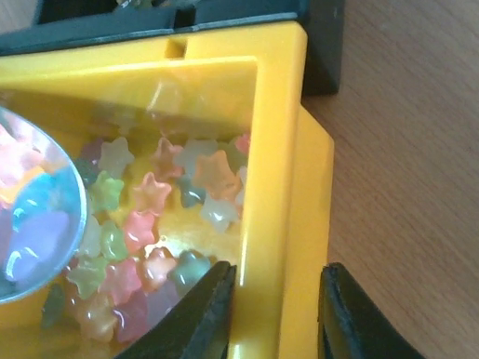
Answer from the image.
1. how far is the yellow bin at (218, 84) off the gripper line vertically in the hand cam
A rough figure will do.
Up: 4 cm
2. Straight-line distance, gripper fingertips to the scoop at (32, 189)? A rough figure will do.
Approx. 10 cm
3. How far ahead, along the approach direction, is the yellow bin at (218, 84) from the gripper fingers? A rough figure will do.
Approx. 3 cm
